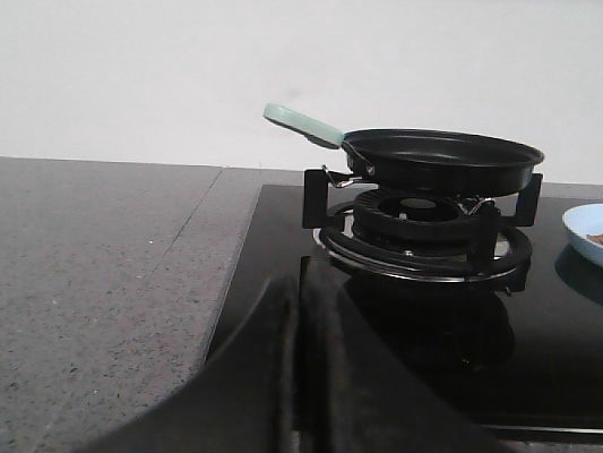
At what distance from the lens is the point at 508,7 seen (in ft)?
2.205

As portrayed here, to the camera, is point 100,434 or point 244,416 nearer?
point 244,416

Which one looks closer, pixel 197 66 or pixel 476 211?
pixel 476 211

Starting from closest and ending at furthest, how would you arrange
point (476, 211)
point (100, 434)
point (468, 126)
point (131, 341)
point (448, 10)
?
point (100, 434)
point (131, 341)
point (476, 211)
point (448, 10)
point (468, 126)

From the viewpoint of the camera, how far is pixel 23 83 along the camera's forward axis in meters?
0.717

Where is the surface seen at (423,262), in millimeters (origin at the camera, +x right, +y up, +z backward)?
(89, -26, -406)

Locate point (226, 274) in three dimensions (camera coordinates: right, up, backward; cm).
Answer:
(-5.6, -3.6, -42.1)

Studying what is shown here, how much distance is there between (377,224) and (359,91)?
32.2 cm

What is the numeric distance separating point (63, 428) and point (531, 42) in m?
0.666

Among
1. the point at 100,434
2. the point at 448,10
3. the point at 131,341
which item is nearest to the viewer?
the point at 100,434

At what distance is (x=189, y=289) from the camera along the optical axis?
395 millimetres

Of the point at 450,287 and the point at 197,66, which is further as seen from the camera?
the point at 197,66

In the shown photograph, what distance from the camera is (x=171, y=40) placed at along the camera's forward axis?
0.695m

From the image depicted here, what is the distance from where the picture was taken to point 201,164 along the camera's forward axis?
0.753 meters

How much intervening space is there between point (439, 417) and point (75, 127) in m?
0.755

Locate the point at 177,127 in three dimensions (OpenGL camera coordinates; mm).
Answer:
(-166, 132, -736)

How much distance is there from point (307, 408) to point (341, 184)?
0.359 meters

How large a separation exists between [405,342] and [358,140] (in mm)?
234

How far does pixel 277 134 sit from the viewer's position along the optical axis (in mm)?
737

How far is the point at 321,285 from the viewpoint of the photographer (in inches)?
4.58

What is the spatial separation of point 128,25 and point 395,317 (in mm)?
532

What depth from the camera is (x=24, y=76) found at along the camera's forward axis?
0.714 metres

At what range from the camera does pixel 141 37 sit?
2.280ft
